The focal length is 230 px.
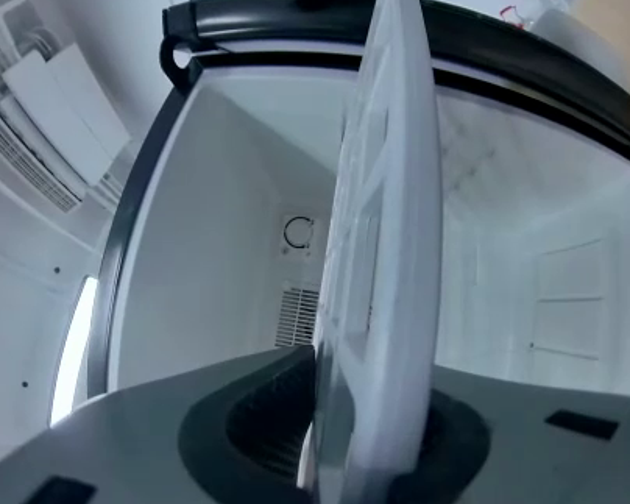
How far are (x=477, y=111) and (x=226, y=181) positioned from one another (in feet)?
0.669

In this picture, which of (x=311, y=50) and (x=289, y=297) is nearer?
(x=311, y=50)

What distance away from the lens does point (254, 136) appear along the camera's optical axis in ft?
0.636

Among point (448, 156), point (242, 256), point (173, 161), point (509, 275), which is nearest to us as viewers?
point (173, 161)

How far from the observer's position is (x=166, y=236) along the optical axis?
5.41 inches

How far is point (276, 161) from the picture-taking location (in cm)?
23.5

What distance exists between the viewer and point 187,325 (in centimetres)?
16.5

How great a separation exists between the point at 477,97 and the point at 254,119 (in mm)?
171

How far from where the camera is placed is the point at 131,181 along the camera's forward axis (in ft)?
0.410

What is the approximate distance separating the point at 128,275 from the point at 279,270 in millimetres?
217

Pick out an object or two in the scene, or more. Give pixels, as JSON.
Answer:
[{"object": "shelf", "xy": [379, 227]}]

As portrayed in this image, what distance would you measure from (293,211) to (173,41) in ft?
0.794

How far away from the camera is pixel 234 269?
0.230 meters

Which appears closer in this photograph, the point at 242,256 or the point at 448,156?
the point at 448,156

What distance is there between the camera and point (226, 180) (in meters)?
0.191

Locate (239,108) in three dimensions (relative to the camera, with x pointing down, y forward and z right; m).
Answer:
(-0.113, 0.163, -0.061)

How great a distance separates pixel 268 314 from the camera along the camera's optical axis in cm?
31.4

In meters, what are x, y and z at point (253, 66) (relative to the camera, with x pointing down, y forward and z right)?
(-0.131, 0.136, -0.045)
